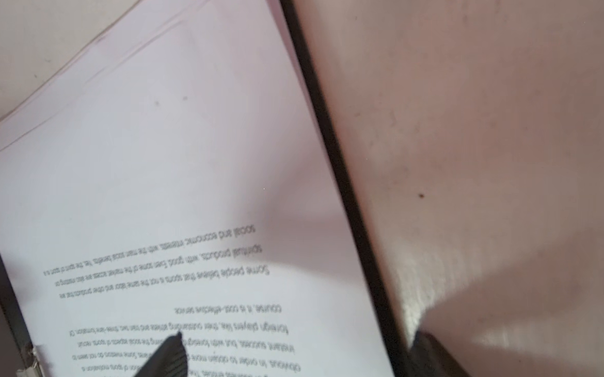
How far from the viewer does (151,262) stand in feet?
0.474

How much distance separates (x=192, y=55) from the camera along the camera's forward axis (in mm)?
106

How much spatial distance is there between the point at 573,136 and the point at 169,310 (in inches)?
5.74

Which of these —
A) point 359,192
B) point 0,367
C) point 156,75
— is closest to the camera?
point 359,192

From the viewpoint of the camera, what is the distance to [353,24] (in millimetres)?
83

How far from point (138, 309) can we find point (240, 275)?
2.57 inches

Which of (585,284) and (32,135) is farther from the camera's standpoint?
(32,135)

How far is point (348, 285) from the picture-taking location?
0.343ft

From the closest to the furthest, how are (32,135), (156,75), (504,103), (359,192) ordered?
(504,103) < (359,192) < (156,75) < (32,135)

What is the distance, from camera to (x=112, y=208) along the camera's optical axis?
0.147m

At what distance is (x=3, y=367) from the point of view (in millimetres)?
252

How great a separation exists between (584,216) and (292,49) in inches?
2.96

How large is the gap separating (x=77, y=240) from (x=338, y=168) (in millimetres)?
140

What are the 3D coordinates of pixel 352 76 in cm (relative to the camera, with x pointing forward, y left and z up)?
(8.6, -1.3, 2.7)

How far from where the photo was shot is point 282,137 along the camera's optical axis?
10.1cm

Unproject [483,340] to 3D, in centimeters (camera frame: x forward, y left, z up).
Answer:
(9.1, -4.5, -3.5)

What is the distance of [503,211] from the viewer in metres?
0.080

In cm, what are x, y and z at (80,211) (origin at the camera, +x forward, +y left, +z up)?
(15.9, 10.2, -0.9)

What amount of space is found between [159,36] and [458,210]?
10.2 centimetres

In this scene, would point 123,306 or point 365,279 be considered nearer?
point 365,279

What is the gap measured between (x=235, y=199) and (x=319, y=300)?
40 millimetres

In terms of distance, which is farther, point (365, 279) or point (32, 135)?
point (32, 135)

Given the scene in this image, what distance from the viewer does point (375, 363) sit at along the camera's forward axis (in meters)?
0.107
